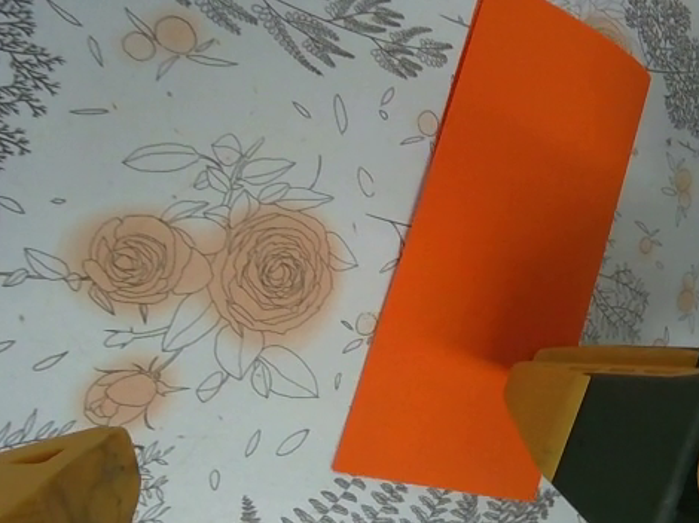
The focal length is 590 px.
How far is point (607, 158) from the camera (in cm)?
26.3
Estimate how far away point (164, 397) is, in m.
0.17
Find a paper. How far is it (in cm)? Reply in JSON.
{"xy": [531, 205], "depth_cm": 24.1}
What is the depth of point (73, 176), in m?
0.16
